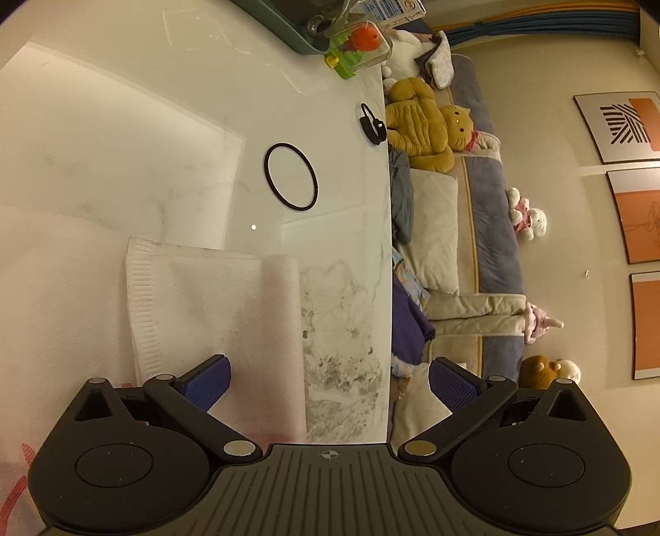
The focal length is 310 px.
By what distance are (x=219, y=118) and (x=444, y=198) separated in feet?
3.903

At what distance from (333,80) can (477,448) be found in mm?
356

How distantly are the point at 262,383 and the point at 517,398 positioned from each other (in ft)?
0.396

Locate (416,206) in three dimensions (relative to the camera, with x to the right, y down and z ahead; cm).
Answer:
(34.6, -32.3, 118.3)

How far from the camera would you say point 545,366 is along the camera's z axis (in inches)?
41.64

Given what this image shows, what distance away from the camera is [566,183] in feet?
4.019

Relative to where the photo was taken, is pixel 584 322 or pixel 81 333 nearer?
pixel 81 333

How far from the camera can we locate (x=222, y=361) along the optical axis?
0.126 m

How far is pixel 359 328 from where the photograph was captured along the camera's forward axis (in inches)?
11.40

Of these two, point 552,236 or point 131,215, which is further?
point 552,236

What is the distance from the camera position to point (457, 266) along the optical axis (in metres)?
1.193

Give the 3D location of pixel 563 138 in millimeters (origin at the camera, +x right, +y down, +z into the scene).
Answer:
(1321, -842, 1226)

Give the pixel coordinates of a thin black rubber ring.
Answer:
(291, 176)

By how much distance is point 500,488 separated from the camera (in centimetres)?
4.3

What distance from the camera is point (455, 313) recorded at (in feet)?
3.944

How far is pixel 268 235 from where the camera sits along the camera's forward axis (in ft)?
0.665

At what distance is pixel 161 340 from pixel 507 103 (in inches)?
81.39

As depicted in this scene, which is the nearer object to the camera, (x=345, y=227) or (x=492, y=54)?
(x=345, y=227)
